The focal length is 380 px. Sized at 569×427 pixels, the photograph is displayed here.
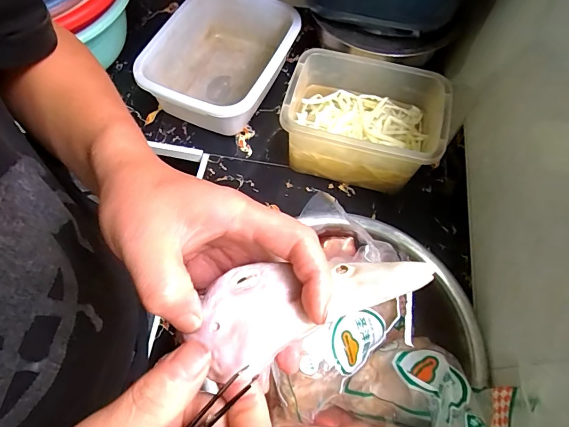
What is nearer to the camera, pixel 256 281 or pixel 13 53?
pixel 256 281

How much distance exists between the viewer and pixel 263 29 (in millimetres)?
794

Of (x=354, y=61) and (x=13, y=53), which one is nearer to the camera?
(x=13, y=53)

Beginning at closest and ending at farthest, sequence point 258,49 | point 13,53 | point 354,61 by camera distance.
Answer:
point 13,53 < point 354,61 < point 258,49

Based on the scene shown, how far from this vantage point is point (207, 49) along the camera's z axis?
86.0 cm

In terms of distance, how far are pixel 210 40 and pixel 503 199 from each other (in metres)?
0.69

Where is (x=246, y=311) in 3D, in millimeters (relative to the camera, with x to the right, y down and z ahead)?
(-19, 49, 187)

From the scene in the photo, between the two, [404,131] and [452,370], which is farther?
[404,131]

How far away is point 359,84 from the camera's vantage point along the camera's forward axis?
671 millimetres

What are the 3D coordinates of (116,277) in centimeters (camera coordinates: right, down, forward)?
(-15.1, 5.7, 33.1)

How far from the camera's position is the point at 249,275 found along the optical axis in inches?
7.84

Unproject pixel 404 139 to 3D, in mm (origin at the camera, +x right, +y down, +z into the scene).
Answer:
(203, -127, 654)

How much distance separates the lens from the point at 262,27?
79.0cm

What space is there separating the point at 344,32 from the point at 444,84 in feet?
0.63

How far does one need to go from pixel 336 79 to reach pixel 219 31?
1.108 feet

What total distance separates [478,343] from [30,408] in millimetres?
473

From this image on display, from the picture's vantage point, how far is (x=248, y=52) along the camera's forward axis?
0.84m

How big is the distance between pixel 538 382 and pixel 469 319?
0.11 metres

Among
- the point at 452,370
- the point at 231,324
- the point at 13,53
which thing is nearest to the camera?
the point at 231,324

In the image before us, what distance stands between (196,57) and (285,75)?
20.6cm

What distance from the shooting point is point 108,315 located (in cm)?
30.9

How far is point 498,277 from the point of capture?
470 mm

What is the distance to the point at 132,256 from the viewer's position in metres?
0.17
